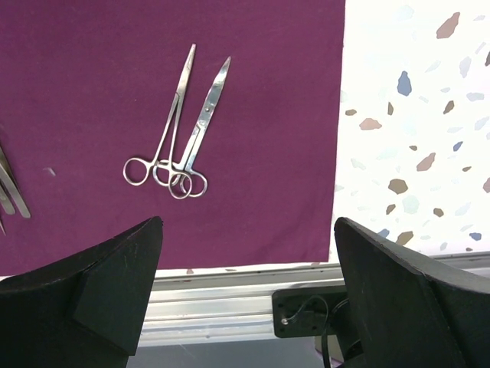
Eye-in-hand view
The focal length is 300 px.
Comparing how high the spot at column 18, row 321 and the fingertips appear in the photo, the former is lower.
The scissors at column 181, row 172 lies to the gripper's left.
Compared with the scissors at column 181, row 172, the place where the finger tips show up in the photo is lower.
